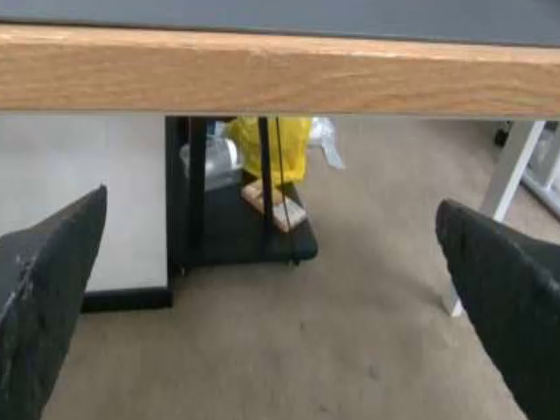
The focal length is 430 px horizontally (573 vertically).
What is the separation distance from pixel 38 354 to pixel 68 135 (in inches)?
34.61

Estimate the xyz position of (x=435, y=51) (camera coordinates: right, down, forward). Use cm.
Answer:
(7.1, -5.5, 20.7)

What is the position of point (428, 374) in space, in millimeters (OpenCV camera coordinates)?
(366, 308, 1104)

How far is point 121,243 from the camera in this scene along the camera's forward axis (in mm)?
1006

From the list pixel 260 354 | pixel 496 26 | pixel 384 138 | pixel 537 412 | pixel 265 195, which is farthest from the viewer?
pixel 384 138

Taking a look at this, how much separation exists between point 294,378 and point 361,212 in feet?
2.124

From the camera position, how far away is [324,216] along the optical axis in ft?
4.880

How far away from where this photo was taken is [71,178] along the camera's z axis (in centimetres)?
89.9

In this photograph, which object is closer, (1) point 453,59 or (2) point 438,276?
(1) point 453,59

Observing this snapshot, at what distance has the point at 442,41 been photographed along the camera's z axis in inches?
8.48

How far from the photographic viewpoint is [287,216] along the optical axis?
4.211 ft

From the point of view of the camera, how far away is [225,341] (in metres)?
1.068

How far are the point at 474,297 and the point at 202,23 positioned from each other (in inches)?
5.28

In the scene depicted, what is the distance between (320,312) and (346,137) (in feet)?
2.802

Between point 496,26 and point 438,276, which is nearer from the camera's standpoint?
point 496,26

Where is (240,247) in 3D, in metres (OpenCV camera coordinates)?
(-0.116, 0.080, 1.219)

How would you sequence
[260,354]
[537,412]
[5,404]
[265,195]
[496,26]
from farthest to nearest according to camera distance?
[265,195], [260,354], [496,26], [537,412], [5,404]

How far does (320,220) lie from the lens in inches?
58.13

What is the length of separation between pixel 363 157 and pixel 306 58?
5.434 feet

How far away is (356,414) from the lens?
0.995 meters

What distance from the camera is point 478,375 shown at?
3.721ft

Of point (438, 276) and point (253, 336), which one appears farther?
point (438, 276)

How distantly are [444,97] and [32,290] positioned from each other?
18.9 centimetres
